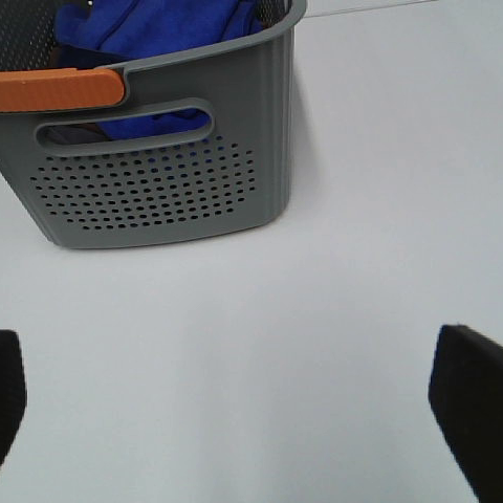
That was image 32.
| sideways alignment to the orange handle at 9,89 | 128 mm to the left |
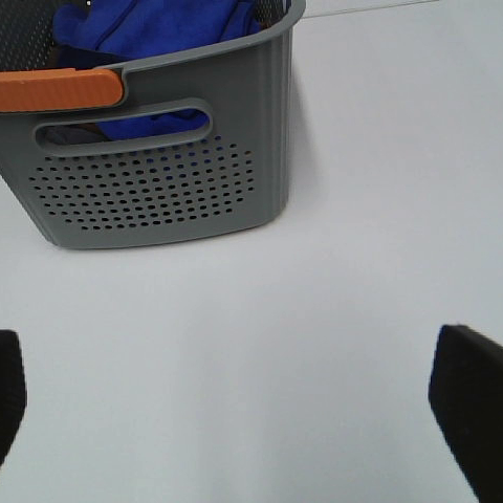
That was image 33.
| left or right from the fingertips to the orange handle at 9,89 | Left |
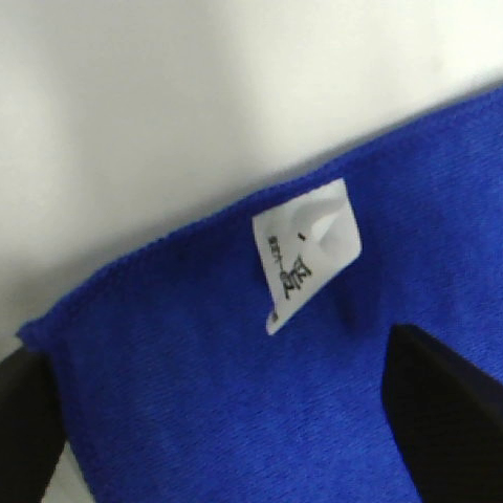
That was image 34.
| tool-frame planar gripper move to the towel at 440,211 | 57 mm to the right, 28 mm up |
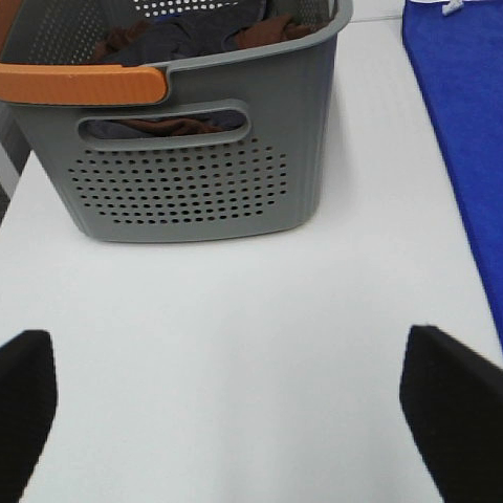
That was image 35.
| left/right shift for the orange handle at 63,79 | 98 mm to the left |
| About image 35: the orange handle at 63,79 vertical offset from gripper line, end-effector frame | 45 mm up |
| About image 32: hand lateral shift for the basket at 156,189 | 51 mm to the left |
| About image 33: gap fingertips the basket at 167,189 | 290 mm |
